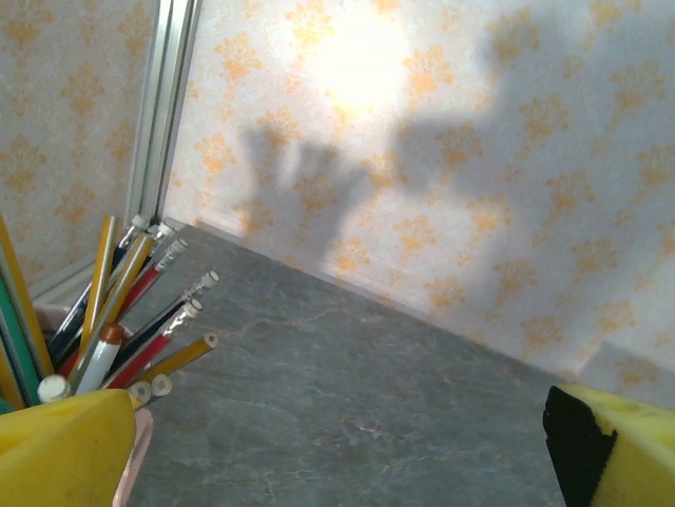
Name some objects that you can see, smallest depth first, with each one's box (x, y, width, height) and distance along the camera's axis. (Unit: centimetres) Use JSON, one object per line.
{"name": "pencil", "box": [139, 332, 79, 48], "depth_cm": 17.1}
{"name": "pencil", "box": [103, 300, 98, 89], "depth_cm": 17.5}
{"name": "pencil", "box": [76, 323, 48, 71], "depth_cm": 19.3}
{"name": "pencil", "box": [58, 349, 20, 28], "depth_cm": 20.2}
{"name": "pencil", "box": [69, 234, 83, 158], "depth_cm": 20.3}
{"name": "pencil", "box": [112, 270, 106, 101], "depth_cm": 20.4}
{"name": "pencil", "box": [79, 215, 39, 135], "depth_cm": 20.5}
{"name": "pencil", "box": [47, 215, 102, 150], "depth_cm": 20.8}
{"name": "pencil", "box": [117, 239, 71, 81], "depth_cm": 21.0}
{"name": "pencil", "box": [150, 222, 26, 36], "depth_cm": 21.1}

